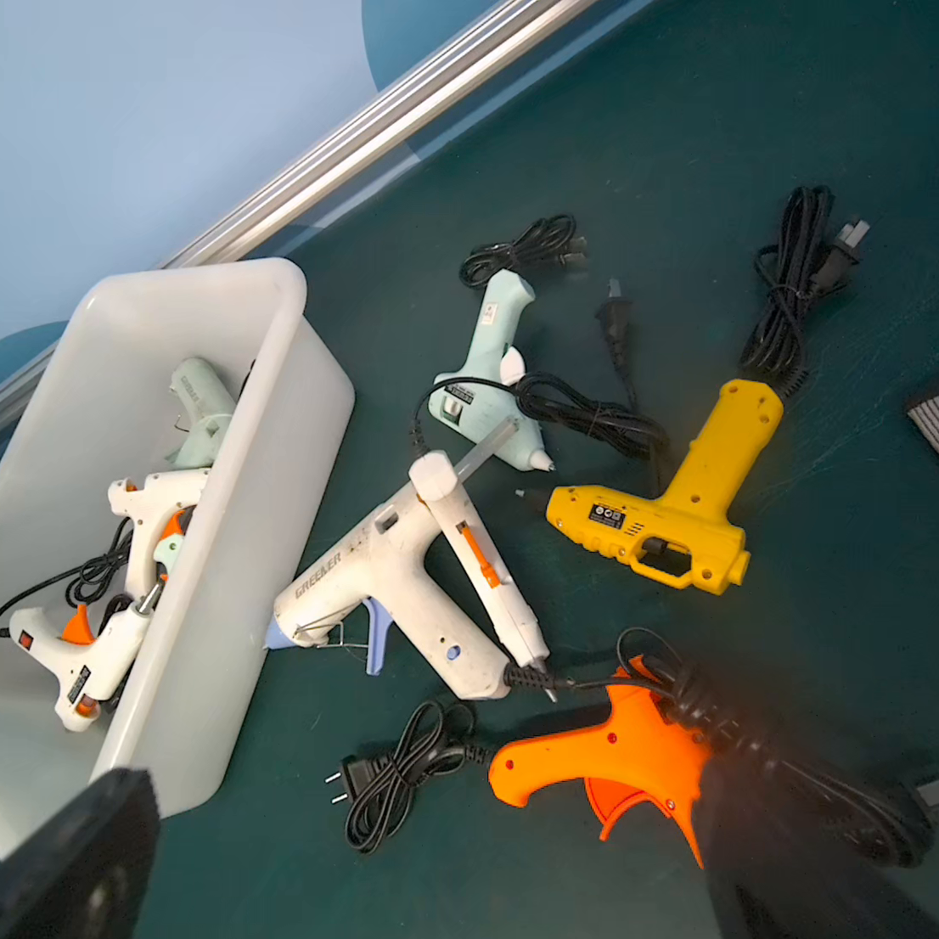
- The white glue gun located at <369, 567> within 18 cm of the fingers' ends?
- No
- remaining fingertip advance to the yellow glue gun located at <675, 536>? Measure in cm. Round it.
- Still 20 cm.
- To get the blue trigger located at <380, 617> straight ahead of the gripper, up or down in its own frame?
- In the gripper's frame, pointing straight at the blue trigger located at <380, 617> requires the gripper to move down.
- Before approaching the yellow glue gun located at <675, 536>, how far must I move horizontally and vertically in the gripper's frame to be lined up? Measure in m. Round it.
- Shift 0.14 m right and 0.07 m down.
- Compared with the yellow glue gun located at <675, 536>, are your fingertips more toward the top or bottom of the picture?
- The fingertips are closer to the bottom edge than the yellow glue gun located at <675, 536>.
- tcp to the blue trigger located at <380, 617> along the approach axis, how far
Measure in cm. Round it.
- 25 cm ahead.
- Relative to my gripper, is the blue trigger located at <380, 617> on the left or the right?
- From what I can see, left.
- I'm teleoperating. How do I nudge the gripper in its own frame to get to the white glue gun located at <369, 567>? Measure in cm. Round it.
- Shift 3 cm left, 13 cm down and 26 cm forward.
